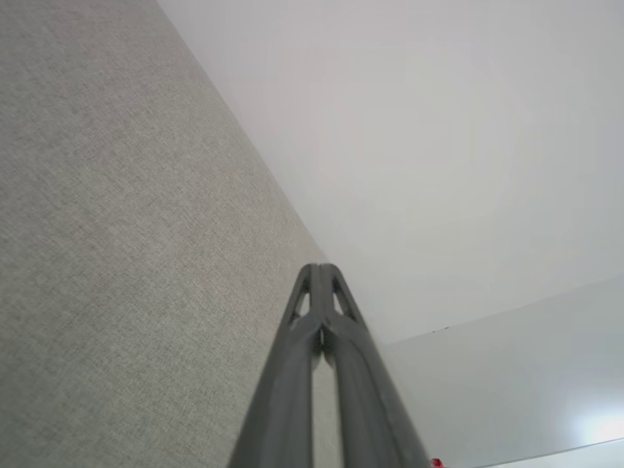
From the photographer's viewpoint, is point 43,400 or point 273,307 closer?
point 43,400

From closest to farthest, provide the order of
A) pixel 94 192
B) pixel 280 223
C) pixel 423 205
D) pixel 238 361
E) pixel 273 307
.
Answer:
pixel 94 192 → pixel 238 361 → pixel 273 307 → pixel 280 223 → pixel 423 205

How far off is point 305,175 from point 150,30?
358 millimetres

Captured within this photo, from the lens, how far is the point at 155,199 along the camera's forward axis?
0.725ft

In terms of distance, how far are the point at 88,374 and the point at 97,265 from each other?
0.053 meters

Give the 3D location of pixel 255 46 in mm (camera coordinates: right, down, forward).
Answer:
(-90, -298, 502)

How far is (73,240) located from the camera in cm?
16.5

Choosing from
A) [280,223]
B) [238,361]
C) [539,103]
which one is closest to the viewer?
[238,361]

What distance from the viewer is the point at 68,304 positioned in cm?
15.3

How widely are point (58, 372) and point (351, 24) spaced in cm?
53.3

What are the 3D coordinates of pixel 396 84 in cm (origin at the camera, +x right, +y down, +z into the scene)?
(14.0, -24.7, 51.9)

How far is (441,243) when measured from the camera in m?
0.691

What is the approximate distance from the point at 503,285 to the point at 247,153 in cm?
67.5

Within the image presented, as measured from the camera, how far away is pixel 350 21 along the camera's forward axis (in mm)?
473

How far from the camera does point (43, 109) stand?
0.175 meters

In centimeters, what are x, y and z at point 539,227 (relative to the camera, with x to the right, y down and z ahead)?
(47.3, -1.4, 65.1)

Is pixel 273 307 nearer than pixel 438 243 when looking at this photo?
Yes

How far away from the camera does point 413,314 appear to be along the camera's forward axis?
0.818 m

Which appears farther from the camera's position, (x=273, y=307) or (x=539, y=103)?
(x=539, y=103)

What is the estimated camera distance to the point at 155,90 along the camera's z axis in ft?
0.885

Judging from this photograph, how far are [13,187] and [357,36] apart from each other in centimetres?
48.6

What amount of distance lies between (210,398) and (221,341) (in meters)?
0.036

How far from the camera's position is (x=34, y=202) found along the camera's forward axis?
15.5 centimetres
